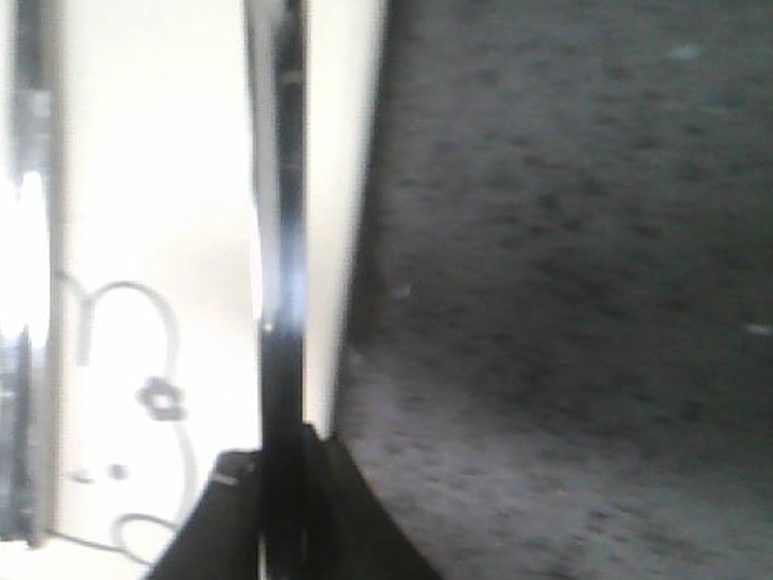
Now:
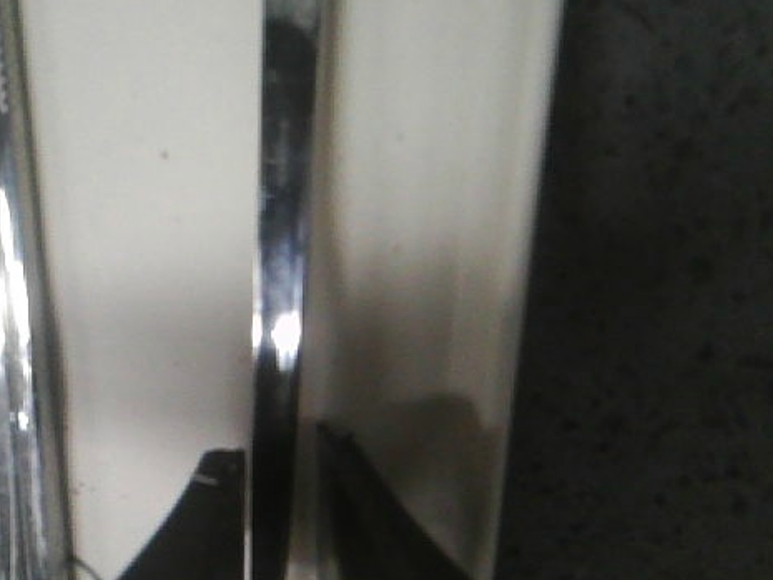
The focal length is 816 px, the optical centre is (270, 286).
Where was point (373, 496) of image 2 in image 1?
on the gripper
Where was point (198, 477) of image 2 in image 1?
on the gripper
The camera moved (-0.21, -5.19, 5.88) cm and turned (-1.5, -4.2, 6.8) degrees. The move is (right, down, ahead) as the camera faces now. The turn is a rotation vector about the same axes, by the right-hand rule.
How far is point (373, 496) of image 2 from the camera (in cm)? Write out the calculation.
Same point in image 1: it moves with the camera, so can't triangulate
Depth by eye: about 9.5 cm
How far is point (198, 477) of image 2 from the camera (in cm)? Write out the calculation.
Same point in image 1: it moves with the camera, so can't triangulate
Depth by eye: about 10.2 cm
